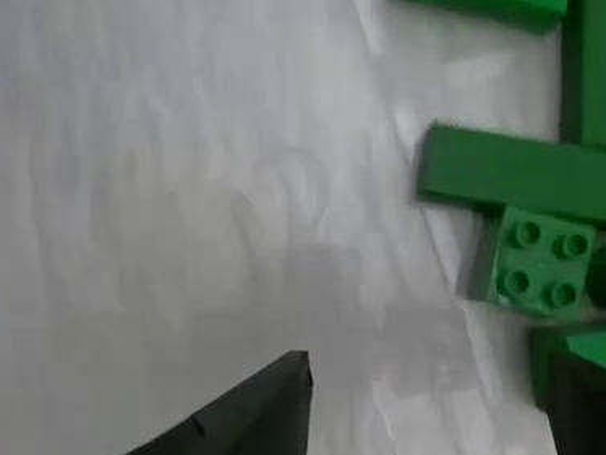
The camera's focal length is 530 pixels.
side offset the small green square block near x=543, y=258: right: 1.7 in
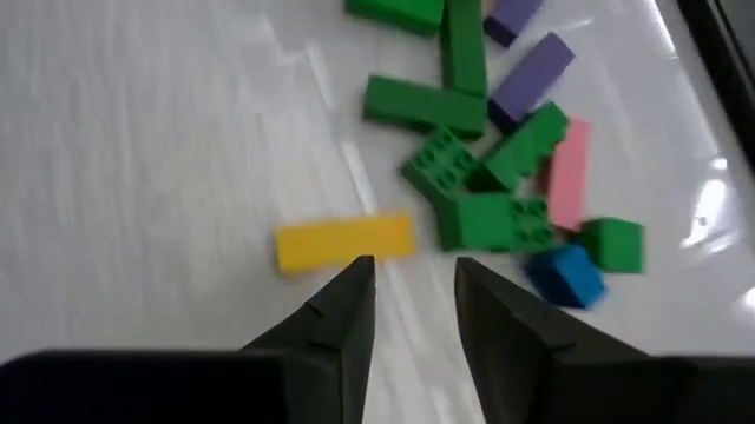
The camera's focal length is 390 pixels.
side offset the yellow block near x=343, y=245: left: 1.1 in
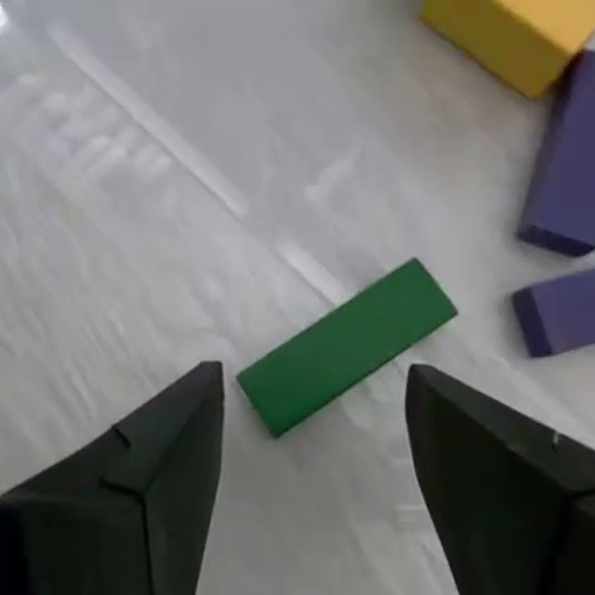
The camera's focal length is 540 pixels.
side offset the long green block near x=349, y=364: right: 0.7 in
